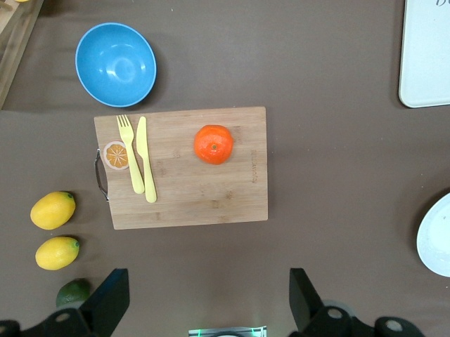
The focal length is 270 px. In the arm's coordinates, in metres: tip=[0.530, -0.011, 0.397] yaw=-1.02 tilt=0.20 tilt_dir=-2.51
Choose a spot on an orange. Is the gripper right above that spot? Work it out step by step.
Orange: pixel (213, 142)
Where the gripper would land: (217, 152)
Error right in the picture ≈ -0.007 m
Error up in the picture ≈ 0.019 m
Picture right, in the arm's axes = (cos(yaw), sin(yaw)) = (cos(-1.02), sin(-1.02)) = (0.523, -0.852)
Picture up, in the arm's axes = (-sin(yaw), cos(yaw)) = (0.852, 0.523)
Move = error right * picture right + error up * picture up = -0.007 * (0.523, -0.852) + 0.019 * (0.852, 0.523) = (0.013, 0.016) m
New position = tip + move = (0.530, -0.011) + (0.013, 0.016) = (0.543, 0.005) m
Distance to move = sqrt(0.013^2 + 0.016^2) = 0.021 m
Lined up (within 0.02 m)? 0.021 >= 0.02, so no
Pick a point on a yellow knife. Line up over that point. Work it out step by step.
Yellow knife: pixel (141, 135)
Where the gripper would land: (217, 152)
Error right in the picture ≈ -0.147 m
Error up in the picture ≈ 0.027 m
Picture right, in the arm's axes = (cos(yaw), sin(yaw)) = (cos(-1.02), sin(-1.02)) = (0.523, -0.852)
Picture up, in the arm's axes = (-sin(yaw), cos(yaw)) = (0.852, 0.523)
Move = error right * picture right + error up * picture up = -0.147 * (0.523, -0.852) + 0.027 * (0.852, 0.523) = (-0.054, 0.139) m
New position = tip + move = (0.530, -0.011) + (-0.054, 0.139) = (0.476, 0.128) m
Distance to move = sqrt((-0.054)^2 + 0.139^2) = 0.149 m
Lined up already (within 0.02 m)? 0.149 >= 0.02, so no
